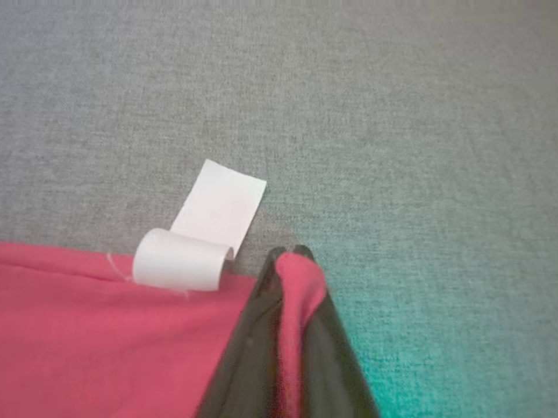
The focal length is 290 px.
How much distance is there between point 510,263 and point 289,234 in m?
0.09

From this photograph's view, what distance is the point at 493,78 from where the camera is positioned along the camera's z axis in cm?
15.2

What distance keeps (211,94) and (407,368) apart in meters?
0.13

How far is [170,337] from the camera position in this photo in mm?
87

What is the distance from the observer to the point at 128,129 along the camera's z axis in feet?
0.39

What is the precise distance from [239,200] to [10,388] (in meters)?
0.09

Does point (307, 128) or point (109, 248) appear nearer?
point (109, 248)

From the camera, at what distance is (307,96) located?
0.13m

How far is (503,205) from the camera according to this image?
11.9cm

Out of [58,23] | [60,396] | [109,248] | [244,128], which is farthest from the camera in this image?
[58,23]

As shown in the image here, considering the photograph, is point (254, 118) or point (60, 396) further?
point (254, 118)

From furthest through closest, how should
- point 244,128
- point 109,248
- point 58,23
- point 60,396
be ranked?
1. point 58,23
2. point 244,128
3. point 109,248
4. point 60,396

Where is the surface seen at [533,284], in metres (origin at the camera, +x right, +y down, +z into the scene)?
(0.101, 0.030, 0.107)

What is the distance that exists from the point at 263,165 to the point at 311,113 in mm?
34

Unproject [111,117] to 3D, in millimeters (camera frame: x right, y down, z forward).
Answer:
(-68, -37, 120)

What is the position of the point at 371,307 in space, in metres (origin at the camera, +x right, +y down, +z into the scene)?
(0.033, 0.035, 0.098)

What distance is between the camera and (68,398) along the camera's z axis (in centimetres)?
7.8

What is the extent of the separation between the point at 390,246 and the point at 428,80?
9.3 cm

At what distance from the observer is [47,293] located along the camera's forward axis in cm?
9.0

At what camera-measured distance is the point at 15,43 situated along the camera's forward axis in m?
0.14

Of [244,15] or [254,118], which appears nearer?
[254,118]

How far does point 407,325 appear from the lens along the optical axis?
97 millimetres

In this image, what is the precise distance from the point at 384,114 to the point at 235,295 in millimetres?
103
